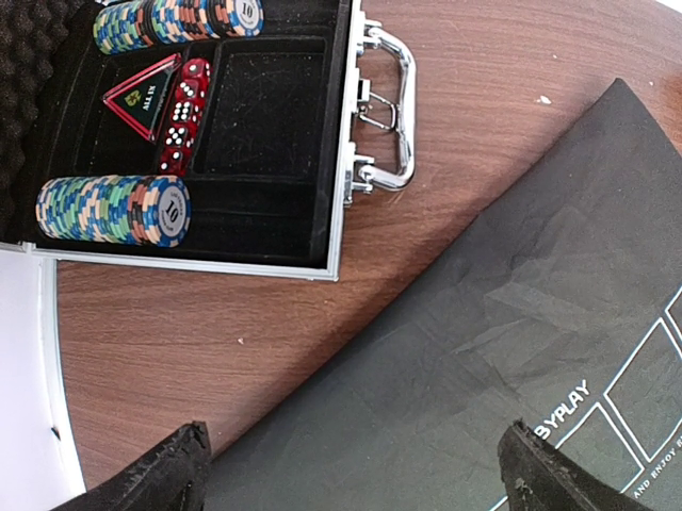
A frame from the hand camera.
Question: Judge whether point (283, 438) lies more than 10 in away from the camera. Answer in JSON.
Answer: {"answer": false}

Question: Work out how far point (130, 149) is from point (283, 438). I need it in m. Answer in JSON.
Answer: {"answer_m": 0.205}

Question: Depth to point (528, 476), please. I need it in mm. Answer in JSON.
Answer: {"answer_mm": 74}

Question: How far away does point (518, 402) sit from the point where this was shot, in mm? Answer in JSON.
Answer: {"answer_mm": 185}

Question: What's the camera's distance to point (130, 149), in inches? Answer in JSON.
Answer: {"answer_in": 7.8}

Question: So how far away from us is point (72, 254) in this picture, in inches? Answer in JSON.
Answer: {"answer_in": 6.7}

